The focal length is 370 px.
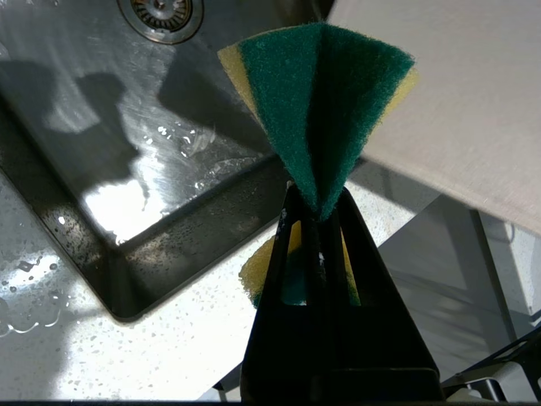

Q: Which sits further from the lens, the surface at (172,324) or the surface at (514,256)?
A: surface at (514,256)
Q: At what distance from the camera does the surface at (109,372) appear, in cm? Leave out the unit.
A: 30.3
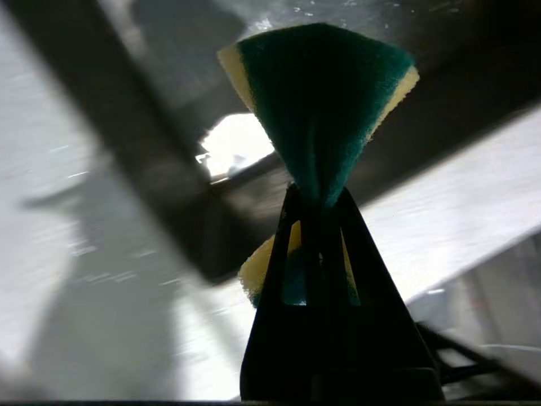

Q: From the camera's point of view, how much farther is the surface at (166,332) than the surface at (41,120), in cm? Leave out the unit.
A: 4.9
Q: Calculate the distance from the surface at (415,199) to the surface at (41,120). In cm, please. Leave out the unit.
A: 26.0
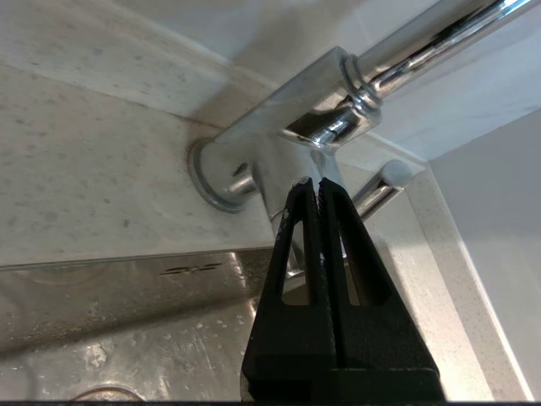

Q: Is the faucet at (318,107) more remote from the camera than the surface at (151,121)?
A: no
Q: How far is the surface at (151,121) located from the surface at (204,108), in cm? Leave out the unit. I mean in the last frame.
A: 3.8
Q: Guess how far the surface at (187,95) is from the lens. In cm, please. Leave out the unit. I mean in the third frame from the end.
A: 53.1
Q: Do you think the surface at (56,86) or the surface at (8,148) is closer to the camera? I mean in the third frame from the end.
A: surface at (8,148)
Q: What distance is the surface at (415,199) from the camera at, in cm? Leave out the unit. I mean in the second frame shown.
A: 27.6
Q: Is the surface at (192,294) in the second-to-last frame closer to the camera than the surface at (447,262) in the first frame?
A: yes
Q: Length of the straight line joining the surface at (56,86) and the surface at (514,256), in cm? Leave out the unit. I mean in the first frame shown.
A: 68.6
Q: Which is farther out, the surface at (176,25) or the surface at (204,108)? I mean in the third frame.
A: surface at (204,108)
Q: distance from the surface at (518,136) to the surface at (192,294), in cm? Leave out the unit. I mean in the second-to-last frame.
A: 27.7
